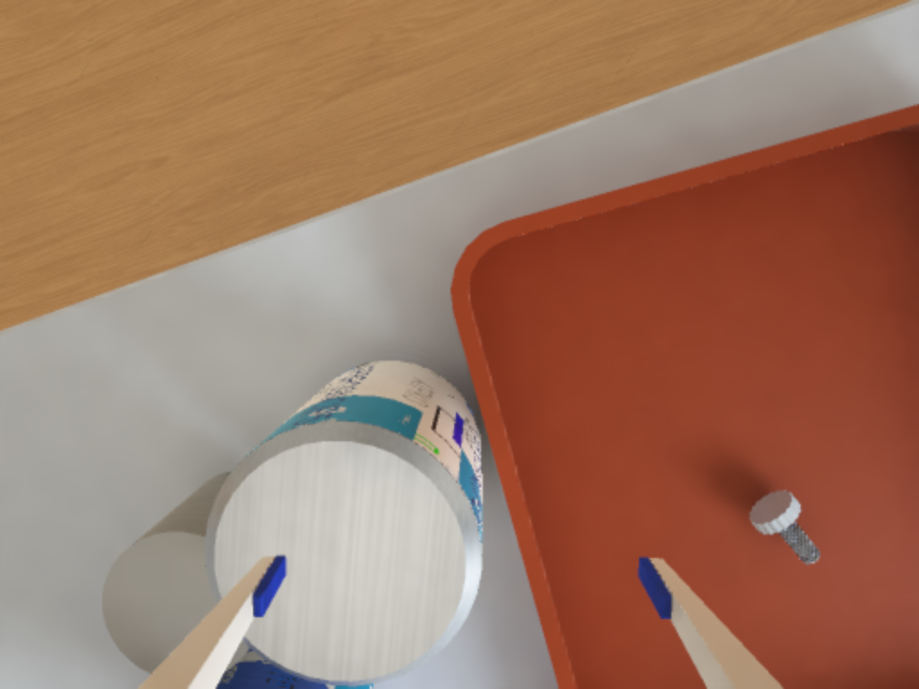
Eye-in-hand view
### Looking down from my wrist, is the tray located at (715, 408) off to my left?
No

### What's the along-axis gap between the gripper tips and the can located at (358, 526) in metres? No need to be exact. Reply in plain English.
Along where the gripper points, the separation between its tips and the can located at (358, 526) is 0.04 metres.

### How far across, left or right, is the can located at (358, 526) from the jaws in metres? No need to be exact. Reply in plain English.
The lateral move that lines the hand up with the can located at (358, 526) is 0.03 metres left.

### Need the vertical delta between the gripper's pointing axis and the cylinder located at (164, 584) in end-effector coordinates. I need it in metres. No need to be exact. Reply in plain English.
In the gripper's own frame, the cylinder located at (164, 584)'s up/down displacement from the approach line is 0.05 metres down.

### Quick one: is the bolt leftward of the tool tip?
No

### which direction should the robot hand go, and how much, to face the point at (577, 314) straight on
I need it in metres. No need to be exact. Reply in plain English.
To line the gripper up with the point at (577, 314), it should move 0.05 metres right and 0.04 metres up.

